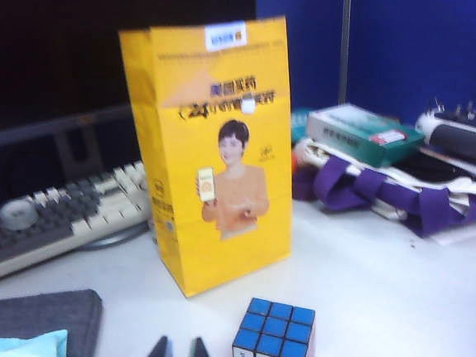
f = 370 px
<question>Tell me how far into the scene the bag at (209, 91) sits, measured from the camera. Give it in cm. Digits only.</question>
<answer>36.1</answer>
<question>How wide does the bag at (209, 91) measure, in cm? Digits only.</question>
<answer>16.8</answer>
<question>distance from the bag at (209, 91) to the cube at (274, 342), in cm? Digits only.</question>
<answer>23.1</answer>
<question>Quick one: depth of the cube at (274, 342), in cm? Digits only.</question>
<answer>29.9</answer>
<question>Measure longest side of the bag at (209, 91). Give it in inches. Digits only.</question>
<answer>11.0</answer>
